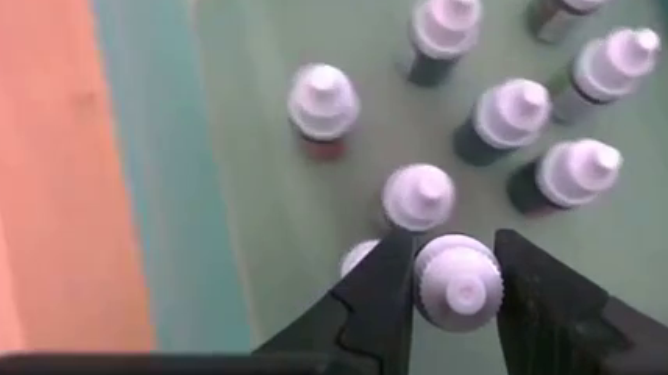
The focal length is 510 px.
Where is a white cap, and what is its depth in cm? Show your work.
Position in the image: (325, 108)
Edges: (287, 102), (358, 102)
Size in the image = 358 − 287 = 71 px
True size ≈ 1.8 cm
Distance from the camera = focal length × true size ÷ size in the image = 510 × 1.8 ÷ 71 = 12.9 cm
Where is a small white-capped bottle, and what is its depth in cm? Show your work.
Position in the image: (456, 269)
Edges: (454, 235), (463, 332)
Size in the image = √((463 − 454)² + (332 − 235)²) = 97 px
True size ≈ 1.8 cm
Distance from the camera = focal length × true size ÷ size in the image = 510 × 1.8 ÷ 97 = 9.5 cm
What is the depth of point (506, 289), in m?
0.09
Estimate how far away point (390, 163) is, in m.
0.16
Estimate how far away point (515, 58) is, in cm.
17.8
